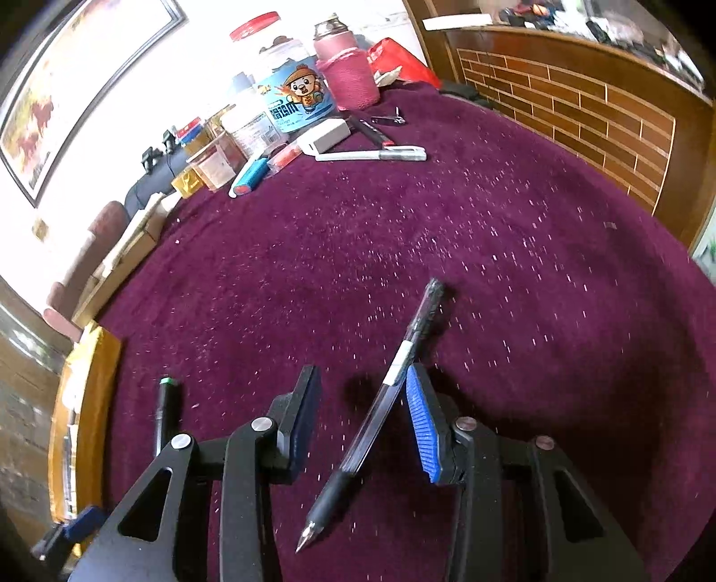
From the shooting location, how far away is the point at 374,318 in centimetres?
15.7

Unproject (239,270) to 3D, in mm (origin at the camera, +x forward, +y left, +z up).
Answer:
(238, 111, 30)

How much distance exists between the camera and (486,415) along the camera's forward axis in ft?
0.349

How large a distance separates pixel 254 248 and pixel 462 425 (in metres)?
0.234

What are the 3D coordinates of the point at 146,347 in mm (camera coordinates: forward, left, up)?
(242, 242, -50)

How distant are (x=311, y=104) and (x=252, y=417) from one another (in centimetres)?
40.2

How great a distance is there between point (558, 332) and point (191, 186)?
26.02 inches

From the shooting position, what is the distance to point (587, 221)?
12.4 centimetres

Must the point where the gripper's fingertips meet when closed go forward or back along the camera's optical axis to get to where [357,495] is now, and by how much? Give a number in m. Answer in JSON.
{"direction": "back", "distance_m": 0.024}

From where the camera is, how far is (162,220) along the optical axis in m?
0.467

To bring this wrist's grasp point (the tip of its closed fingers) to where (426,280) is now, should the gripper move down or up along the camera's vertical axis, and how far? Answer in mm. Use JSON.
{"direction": "up", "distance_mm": 49}

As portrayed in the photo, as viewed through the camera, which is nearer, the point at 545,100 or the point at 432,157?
the point at 432,157

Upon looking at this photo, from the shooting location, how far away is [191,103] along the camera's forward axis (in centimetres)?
108.2

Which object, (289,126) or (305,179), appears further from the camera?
(289,126)

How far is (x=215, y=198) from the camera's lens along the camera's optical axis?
15.32 inches

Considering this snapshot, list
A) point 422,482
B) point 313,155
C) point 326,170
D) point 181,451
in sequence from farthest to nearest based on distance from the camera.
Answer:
point 313,155 > point 326,170 > point 422,482 > point 181,451

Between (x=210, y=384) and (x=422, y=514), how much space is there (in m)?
0.163

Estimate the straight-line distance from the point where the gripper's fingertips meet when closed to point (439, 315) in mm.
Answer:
53

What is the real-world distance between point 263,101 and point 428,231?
350mm

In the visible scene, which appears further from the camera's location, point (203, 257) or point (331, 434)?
point (203, 257)

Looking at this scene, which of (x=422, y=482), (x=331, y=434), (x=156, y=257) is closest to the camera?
(x=422, y=482)

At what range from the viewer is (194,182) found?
48.5cm

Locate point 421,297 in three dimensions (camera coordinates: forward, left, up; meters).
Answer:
(0.153, -0.035, 0.003)

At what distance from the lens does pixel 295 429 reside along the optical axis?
7.7cm

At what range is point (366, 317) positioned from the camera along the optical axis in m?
0.159

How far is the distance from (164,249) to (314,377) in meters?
0.429

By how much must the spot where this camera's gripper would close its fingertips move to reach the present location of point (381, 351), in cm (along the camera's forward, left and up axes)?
(1.5, -1.0, 1.1)
